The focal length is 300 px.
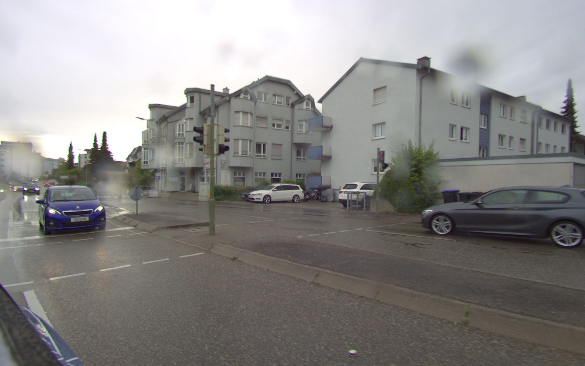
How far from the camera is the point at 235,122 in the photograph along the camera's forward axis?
3145 cm

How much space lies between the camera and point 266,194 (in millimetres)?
22953

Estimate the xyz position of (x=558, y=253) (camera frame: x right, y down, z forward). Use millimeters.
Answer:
(6076, 1549, 6813)

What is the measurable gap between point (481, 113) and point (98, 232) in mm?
27620

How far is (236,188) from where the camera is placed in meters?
27.5

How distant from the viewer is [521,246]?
7486 millimetres

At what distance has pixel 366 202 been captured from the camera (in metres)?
18.1

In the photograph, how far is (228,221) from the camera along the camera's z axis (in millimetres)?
12302

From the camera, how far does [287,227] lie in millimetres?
10627

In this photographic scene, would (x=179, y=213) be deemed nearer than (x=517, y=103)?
Yes

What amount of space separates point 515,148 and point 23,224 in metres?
35.1

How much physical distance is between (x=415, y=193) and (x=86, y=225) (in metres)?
13.9

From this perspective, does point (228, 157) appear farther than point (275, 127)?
No

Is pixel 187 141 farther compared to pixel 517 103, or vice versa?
pixel 187 141

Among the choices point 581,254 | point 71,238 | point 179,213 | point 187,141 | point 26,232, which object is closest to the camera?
point 581,254

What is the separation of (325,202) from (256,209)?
30.1 ft

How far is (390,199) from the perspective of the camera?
15.1 meters

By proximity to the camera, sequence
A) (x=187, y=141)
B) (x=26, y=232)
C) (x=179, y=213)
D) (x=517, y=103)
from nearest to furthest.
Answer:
(x=26, y=232), (x=179, y=213), (x=517, y=103), (x=187, y=141)

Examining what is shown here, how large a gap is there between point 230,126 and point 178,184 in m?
12.8

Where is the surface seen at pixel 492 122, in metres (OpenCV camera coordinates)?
(17.25, -4.89, 25.59)

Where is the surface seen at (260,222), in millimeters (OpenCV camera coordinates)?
(-1106, 1558, 12177)

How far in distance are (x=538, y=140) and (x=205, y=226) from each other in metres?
36.4

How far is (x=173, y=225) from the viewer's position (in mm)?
9882
